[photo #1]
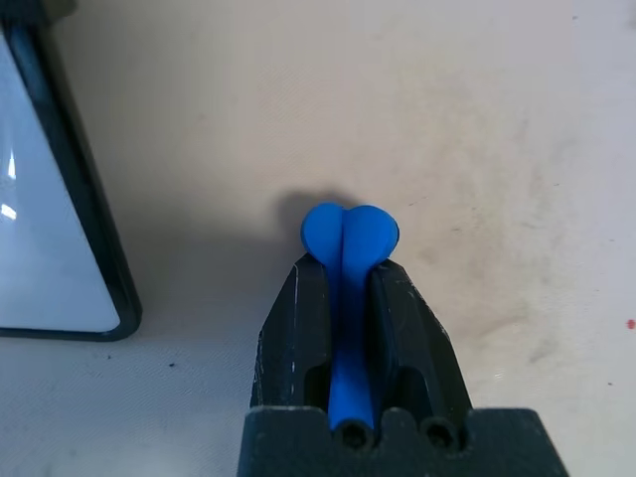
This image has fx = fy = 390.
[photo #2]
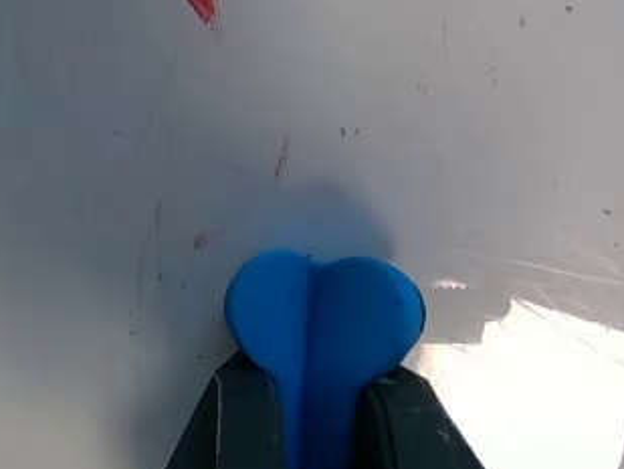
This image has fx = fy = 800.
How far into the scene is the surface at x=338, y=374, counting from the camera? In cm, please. 11.0 centimeters.
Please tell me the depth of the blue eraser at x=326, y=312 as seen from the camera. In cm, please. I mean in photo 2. 11.2 centimeters.
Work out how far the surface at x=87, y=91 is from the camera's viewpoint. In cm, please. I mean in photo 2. 12.6 centimeters.
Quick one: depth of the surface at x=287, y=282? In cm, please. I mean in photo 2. 11.3 centimeters.
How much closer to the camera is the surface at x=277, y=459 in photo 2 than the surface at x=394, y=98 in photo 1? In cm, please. 3.5 centimeters.
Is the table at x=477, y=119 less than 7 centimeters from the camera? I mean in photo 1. No.
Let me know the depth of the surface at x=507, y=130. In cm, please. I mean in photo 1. 12.9 centimeters.
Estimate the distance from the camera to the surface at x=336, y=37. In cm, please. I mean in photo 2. 12.7 centimeters.
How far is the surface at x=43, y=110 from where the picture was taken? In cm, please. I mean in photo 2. 12.6 centimeters.
